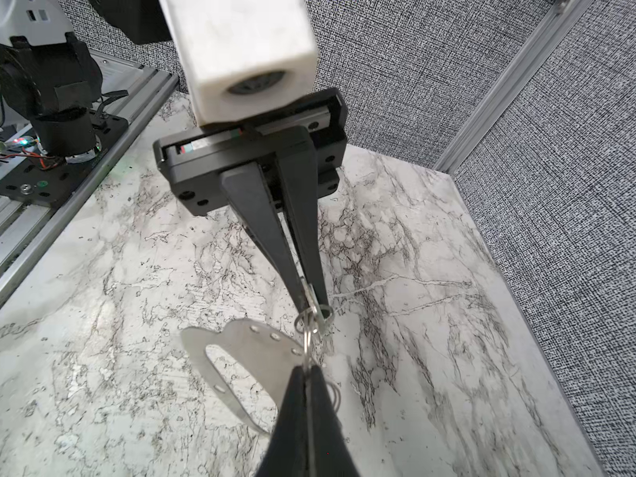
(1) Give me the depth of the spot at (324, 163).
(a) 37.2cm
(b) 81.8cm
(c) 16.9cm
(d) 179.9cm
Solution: c
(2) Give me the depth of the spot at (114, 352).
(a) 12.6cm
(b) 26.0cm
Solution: b
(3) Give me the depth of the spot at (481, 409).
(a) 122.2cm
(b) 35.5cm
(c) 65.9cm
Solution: b
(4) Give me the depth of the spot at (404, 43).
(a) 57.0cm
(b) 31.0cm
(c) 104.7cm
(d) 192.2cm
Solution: a
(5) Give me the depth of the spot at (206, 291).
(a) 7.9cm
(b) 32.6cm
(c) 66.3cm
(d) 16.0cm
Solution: b
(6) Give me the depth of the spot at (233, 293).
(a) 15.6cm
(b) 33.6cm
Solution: b
